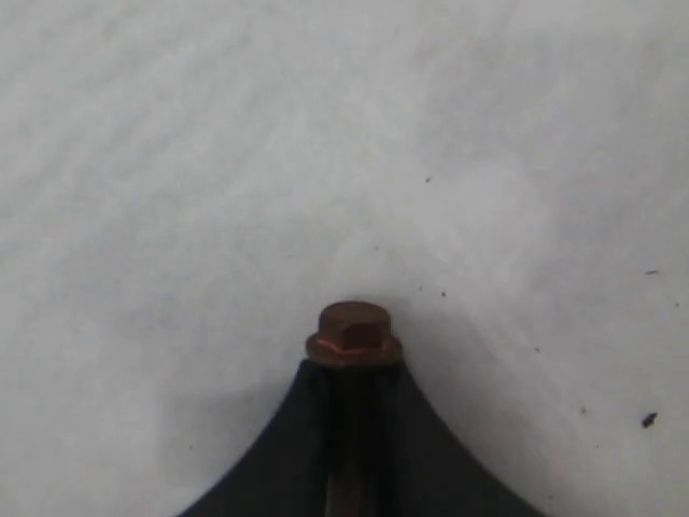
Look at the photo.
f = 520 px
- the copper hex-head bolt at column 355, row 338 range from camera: 10.3 cm
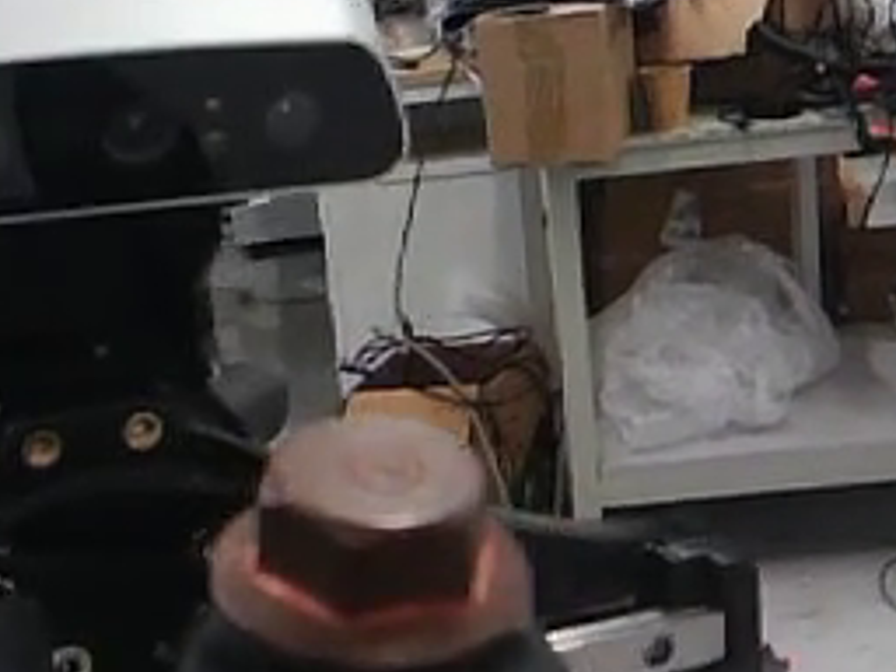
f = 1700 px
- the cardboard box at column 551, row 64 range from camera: 207.6 cm
